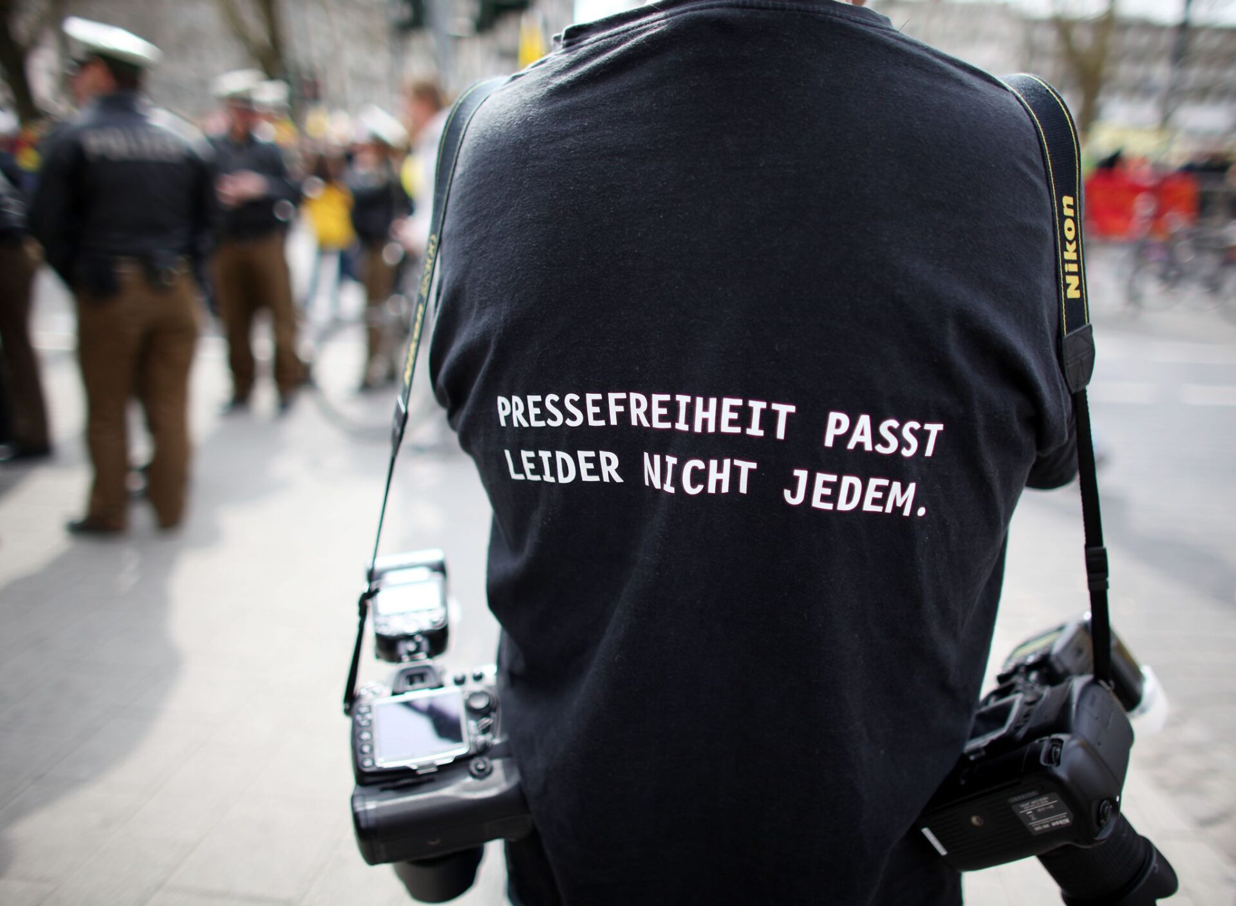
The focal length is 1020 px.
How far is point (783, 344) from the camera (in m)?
1.172
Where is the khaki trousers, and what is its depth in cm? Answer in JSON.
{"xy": [149, 372], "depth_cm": 375.0}
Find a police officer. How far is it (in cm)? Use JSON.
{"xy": [126, 266], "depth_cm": 351.2}
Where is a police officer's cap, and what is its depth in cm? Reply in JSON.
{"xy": [111, 42], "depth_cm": 339.6}
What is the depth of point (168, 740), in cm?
266.8
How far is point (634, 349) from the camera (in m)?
1.211
